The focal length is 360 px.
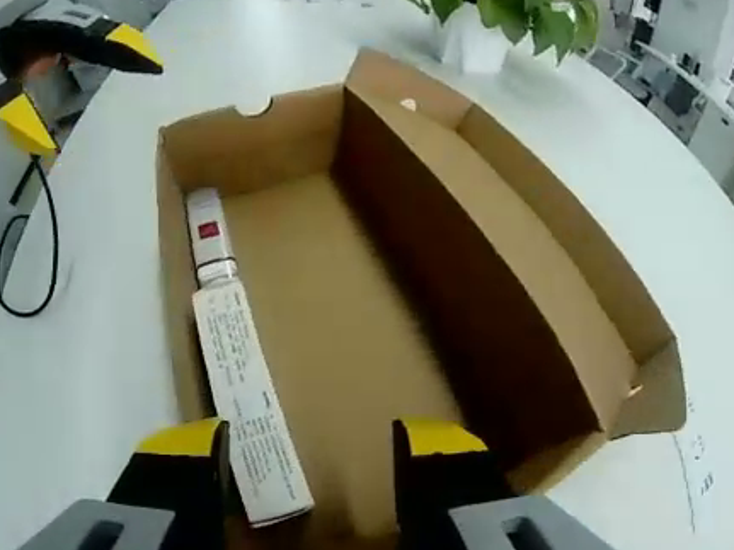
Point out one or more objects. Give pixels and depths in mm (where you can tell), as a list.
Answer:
- long white labelled strip (246, 411): 137 mm
- black cable (57, 239)
- shoe box (348, 309): 240 mm

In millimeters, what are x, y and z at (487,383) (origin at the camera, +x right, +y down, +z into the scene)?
(71, 62, 192)

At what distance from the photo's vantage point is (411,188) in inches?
8.80

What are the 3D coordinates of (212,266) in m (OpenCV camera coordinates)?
(-0.100, -0.005, 0.218)

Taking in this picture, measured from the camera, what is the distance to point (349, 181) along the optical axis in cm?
31.0

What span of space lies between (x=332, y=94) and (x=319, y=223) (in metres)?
0.106

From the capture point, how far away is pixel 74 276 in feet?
0.762

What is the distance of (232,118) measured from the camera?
0.777ft

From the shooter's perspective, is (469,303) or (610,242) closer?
(469,303)

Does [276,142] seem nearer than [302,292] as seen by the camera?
No

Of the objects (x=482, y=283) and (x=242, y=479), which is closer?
(x=242, y=479)

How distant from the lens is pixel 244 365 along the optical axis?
149 millimetres

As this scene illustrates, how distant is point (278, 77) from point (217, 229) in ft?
1.121

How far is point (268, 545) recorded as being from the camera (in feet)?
0.478

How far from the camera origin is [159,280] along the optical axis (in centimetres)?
24.2

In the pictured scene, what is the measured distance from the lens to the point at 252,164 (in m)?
0.276

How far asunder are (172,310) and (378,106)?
0.206 metres

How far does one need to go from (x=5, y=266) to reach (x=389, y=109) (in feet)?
1.364
